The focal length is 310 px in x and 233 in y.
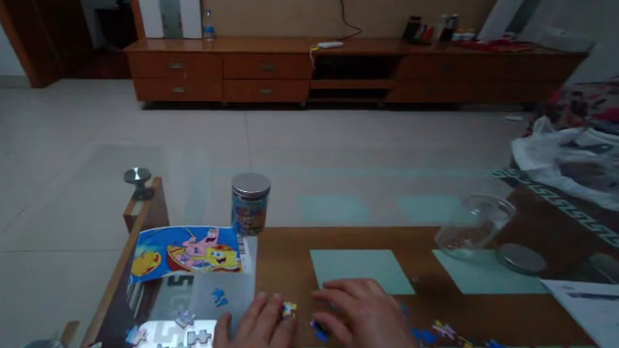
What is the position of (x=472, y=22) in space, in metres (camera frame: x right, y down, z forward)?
(0.962, -1.218, 1.952)

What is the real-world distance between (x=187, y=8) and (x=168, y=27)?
17.4 cm

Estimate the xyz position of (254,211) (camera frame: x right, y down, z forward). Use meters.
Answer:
(-0.080, 0.070, 0.439)

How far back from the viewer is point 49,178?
1322mm

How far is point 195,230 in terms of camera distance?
45.5cm

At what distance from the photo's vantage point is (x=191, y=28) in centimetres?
152.1

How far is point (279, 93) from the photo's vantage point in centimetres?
165.6

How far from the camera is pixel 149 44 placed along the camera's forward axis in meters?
1.549

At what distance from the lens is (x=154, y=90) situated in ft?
4.852

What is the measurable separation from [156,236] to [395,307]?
12.42 inches

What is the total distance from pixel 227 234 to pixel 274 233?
20.15 inches

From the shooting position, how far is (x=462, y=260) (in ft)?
1.693

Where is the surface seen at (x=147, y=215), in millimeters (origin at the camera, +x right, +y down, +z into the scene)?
(-322, 111, 575)

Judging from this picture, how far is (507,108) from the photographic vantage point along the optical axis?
2.216 meters

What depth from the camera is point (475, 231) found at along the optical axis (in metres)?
0.511
